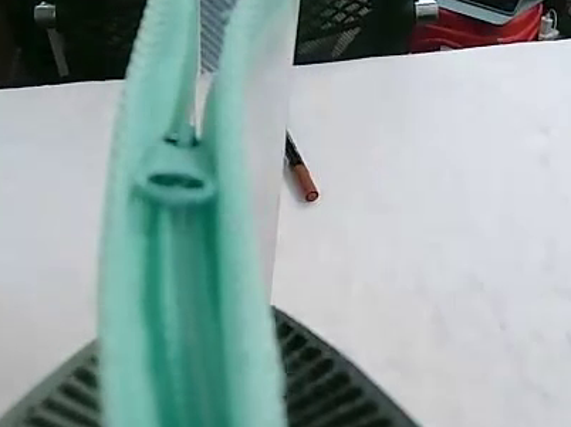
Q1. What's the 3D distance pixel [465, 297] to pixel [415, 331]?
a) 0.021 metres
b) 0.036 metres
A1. b

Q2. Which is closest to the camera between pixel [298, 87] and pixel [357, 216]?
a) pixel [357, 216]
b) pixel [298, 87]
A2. a

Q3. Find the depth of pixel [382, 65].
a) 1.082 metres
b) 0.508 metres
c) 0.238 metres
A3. b

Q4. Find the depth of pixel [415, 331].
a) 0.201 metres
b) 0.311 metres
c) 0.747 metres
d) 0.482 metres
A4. b

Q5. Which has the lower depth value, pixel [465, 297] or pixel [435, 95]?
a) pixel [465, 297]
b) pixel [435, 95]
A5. a

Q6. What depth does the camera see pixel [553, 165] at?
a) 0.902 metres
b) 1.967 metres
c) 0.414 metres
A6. c

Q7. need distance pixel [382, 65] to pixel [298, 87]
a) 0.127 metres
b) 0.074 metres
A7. b

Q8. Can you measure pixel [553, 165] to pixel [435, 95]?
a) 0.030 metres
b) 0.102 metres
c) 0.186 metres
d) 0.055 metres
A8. b

